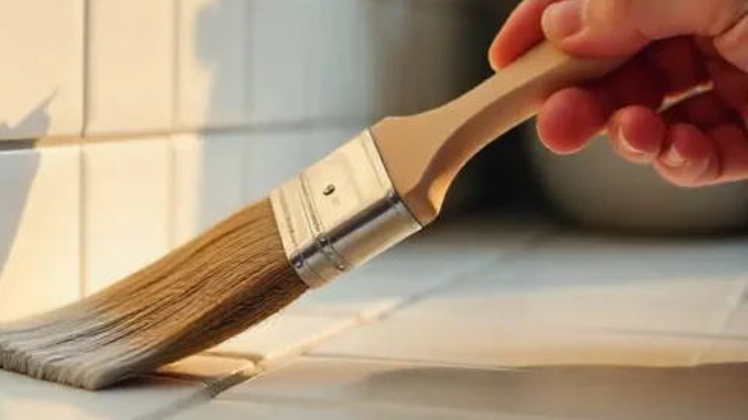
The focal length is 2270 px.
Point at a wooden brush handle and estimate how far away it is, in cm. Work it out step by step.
Location: (472, 123)
Opposite edges: (390, 175), (618, 59)
Size in pixels = sqrt((618 - 390)^2 + (175 - 59)^2) = 256 px
Actual size: about 6.2 cm
Depth = focal length * actual size / size in pixels = 2270 * 6.2 / 256 = 55.0 cm
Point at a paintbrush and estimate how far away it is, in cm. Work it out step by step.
Location: (284, 238)
Opposite edges: (11, 370), (616, 61)
Size in pixels = sqrt((616 - 11)^2 + (370 - 61)^2) = 679 px
Actual size: about 16.5 cm
Depth = focal length * actual size / size in pixels = 2270 * 16.5 / 679 = 55.2 cm
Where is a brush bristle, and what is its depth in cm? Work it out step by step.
Location: (158, 310)
Opposite edges: (0, 367), (286, 255)
Size in pixels = sqrt((286 - 0)^2 + (367 - 255)^2) = 307 px
Actual size: about 7.5 cm
Depth = focal length * actual size / size in pixels = 2270 * 7.5 / 307 = 55.5 cm
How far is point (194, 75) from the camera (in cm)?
68.0
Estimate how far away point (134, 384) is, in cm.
55.4
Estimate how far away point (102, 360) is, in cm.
55.0
